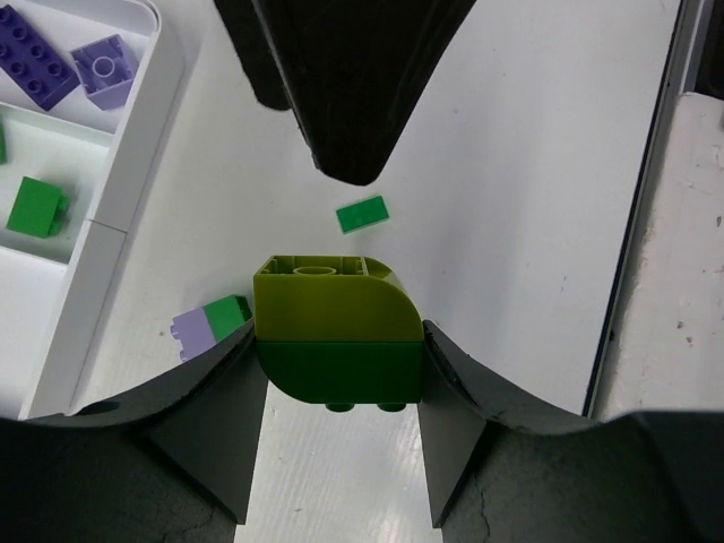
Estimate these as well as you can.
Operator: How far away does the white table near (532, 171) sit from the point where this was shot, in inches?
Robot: ~12.0 inches.
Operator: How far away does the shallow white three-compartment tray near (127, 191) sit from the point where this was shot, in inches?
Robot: ~10.7 inches.
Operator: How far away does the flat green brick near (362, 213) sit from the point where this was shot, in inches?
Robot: ~11.4 inches.
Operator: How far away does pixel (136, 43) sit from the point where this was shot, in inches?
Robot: ~11.5 inches.
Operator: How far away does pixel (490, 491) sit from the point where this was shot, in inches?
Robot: ~2.5 inches.
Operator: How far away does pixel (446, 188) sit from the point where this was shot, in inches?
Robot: ~11.9 inches.
